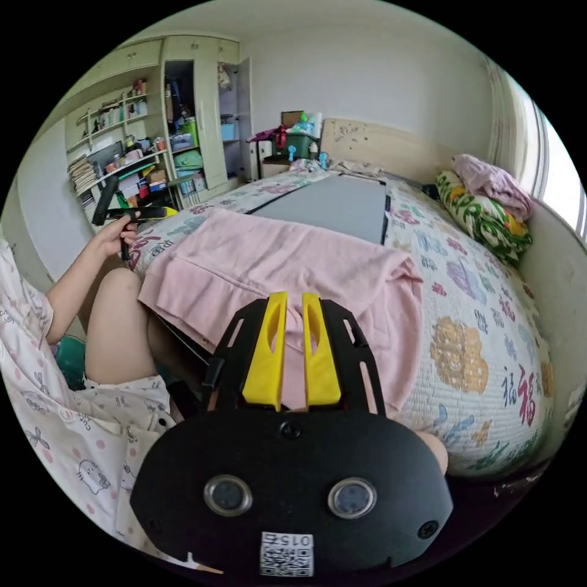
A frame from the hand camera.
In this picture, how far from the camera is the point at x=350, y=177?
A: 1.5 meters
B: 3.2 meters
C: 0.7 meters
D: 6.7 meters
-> A: 1.5 meters
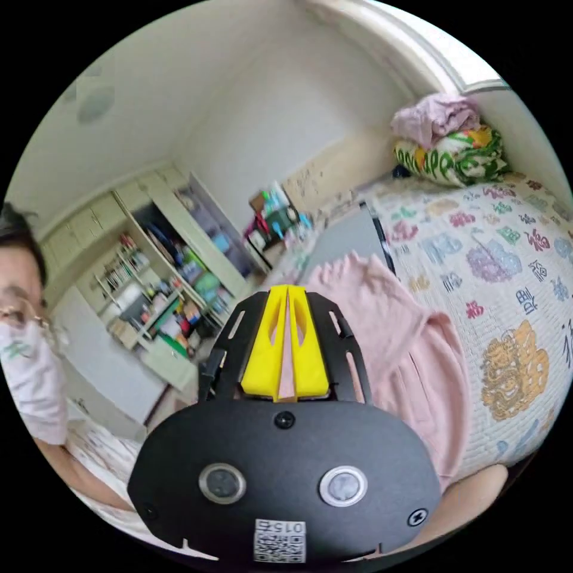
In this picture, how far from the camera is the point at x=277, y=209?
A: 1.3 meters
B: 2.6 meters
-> B: 2.6 meters
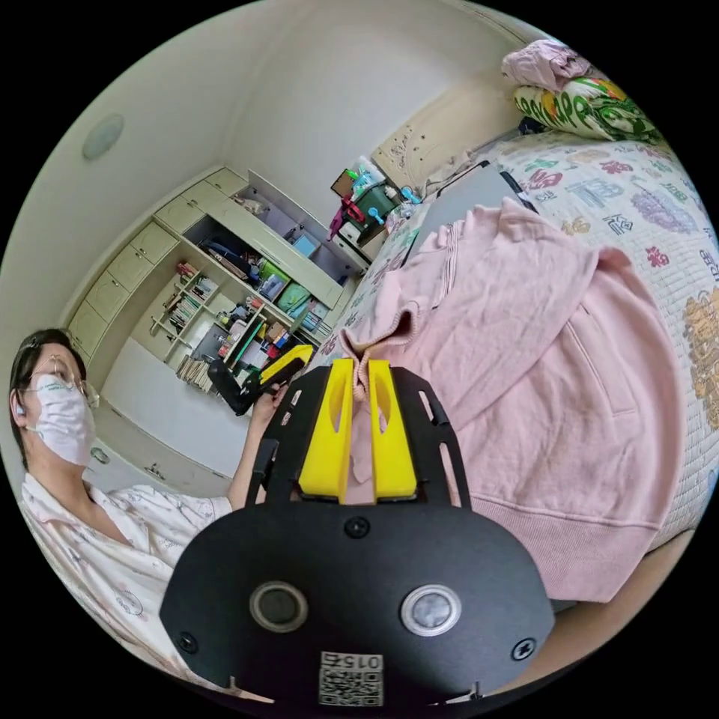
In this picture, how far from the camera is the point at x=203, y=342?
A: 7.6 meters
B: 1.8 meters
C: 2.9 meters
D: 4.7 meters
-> C: 2.9 meters
